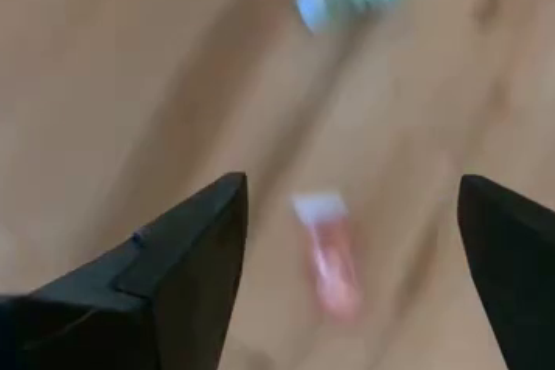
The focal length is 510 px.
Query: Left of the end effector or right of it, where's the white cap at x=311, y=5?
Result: left
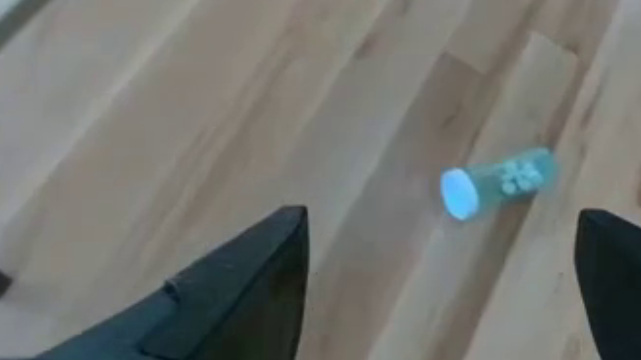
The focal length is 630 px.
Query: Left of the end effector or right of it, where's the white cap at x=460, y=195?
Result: right
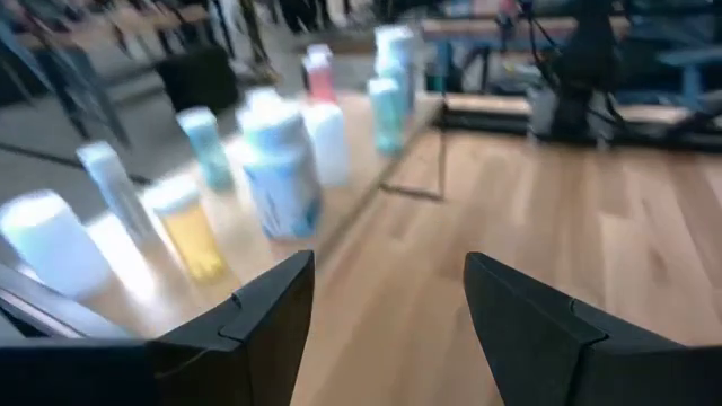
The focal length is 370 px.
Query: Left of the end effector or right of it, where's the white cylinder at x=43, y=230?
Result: left
